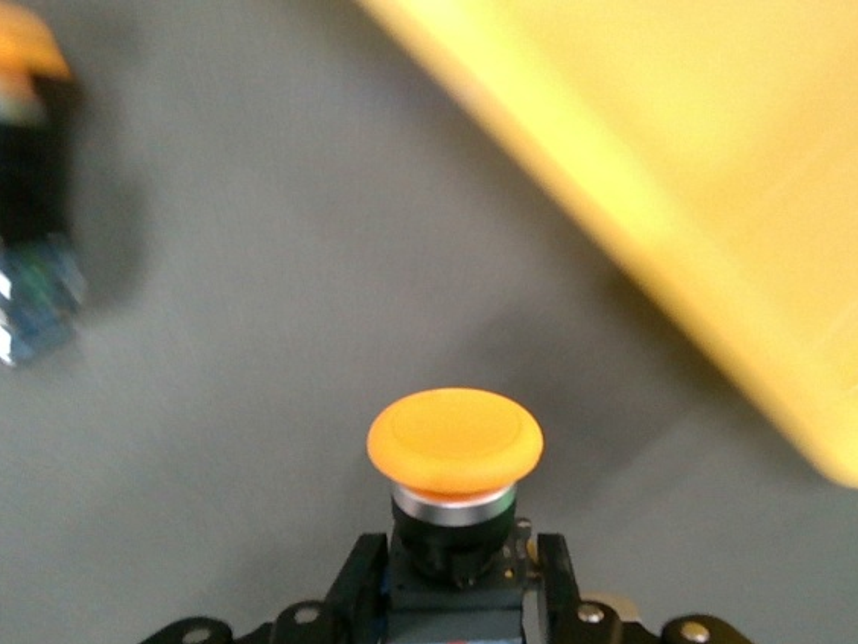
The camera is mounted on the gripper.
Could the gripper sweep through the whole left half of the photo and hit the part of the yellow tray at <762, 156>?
no

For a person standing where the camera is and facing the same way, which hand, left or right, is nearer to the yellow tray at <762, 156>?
right

